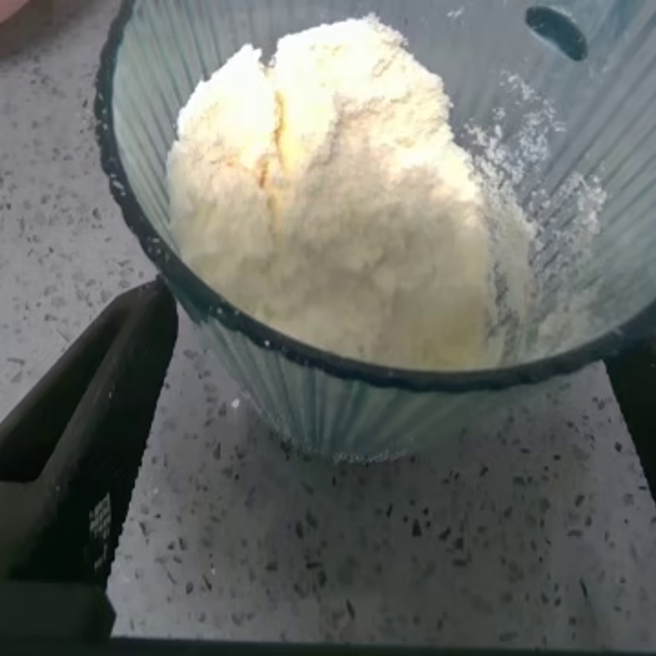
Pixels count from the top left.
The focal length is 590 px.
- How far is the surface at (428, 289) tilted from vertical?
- About 71 deg
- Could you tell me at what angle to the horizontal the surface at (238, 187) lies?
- About 35 deg
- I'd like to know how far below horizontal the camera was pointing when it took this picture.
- About 68 deg
